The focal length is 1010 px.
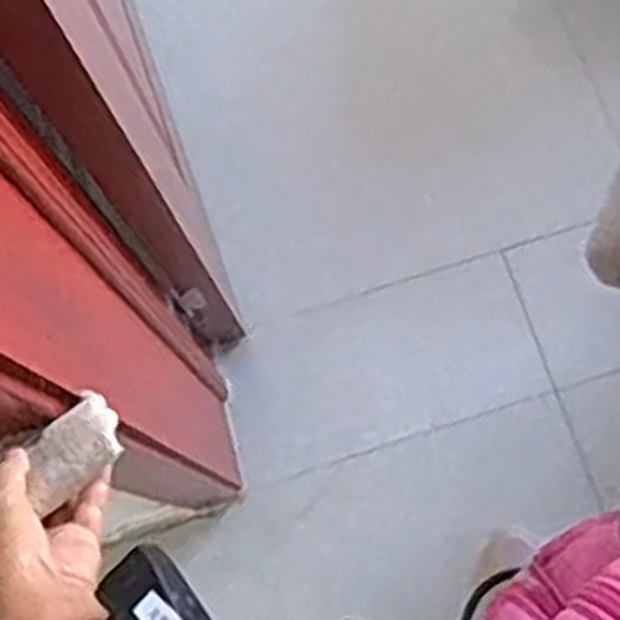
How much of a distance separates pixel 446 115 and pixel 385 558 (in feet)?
2.332

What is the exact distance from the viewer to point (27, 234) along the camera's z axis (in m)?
0.627

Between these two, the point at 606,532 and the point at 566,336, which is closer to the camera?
the point at 606,532

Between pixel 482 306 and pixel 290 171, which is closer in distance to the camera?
pixel 482 306

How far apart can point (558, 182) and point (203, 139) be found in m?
0.571

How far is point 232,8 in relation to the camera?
1656mm

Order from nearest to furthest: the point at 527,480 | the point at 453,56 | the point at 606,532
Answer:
the point at 606,532 < the point at 527,480 < the point at 453,56

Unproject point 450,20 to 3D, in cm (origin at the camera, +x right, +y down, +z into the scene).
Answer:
(23.0, -47.5, 162.4)

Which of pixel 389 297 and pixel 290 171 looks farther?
pixel 290 171

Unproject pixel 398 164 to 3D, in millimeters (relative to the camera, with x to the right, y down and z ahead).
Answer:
(146, -241, 1657)

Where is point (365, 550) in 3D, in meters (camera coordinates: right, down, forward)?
(0.073, 0.313, 1.360)

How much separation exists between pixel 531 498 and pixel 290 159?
0.662m

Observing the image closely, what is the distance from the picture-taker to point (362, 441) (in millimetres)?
1405

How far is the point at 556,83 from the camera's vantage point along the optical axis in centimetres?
155.6

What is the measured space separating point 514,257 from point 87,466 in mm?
967

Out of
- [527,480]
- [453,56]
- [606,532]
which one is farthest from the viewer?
[453,56]

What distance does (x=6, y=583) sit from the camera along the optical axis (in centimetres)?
49.5

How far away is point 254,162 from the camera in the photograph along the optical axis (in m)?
1.652

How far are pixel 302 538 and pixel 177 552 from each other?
6.46 inches

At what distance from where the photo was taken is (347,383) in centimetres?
143.0

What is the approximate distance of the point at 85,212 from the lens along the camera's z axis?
2.522 ft

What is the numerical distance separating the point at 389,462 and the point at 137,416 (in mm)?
635

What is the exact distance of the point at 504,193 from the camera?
5.166ft
